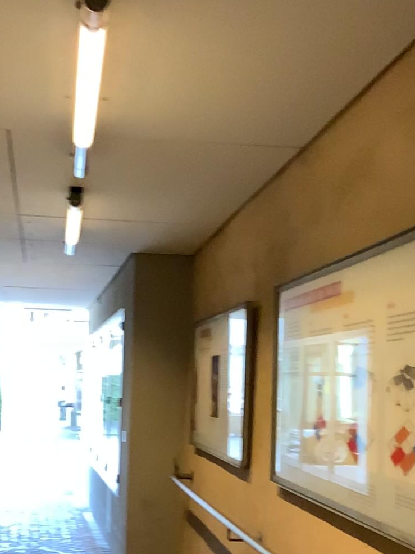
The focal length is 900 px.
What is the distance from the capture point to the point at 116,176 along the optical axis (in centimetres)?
456

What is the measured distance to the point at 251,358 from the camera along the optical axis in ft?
15.3

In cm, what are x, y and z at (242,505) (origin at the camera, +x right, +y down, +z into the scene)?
(19, 121, 470)

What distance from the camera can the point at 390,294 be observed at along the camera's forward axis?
2728mm

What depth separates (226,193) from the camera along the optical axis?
4.98 meters

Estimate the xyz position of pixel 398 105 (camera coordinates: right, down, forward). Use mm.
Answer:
(607, -542, 2945)

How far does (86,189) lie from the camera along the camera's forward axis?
4.78m

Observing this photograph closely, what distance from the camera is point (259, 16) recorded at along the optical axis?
8.51 feet

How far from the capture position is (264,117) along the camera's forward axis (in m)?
3.58

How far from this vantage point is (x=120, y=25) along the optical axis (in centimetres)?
271

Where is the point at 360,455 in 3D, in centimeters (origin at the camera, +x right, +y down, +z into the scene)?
(50, 58, 289)

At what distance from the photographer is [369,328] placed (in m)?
2.88
